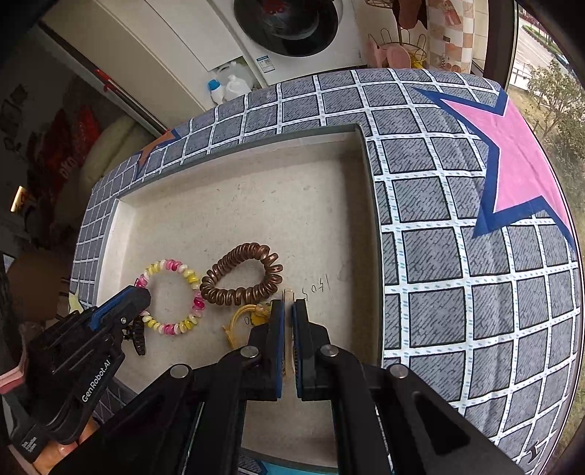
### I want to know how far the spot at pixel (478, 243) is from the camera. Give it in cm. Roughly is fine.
approx. 11 cm

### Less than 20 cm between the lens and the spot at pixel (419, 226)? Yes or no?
yes

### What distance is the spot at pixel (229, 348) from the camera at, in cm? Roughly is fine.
approx. 14 cm

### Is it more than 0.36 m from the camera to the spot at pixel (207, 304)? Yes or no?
no

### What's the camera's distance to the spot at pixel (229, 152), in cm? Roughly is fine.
approx. 17 cm

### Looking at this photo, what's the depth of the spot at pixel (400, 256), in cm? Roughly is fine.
approx. 13 cm

